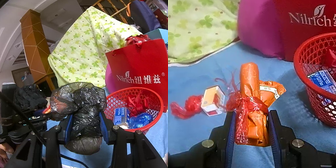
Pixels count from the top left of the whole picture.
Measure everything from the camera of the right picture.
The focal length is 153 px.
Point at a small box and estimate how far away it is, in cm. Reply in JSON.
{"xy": [213, 101], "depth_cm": 41.9}
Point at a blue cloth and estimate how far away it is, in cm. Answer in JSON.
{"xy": [190, 129], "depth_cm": 42.8}
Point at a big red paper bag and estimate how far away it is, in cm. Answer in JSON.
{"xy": [330, 4], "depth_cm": 30.7}
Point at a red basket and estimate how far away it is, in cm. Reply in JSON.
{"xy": [303, 59], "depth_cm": 33.0}
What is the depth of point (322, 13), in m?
0.336
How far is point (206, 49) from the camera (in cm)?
92.0
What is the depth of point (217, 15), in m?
0.982
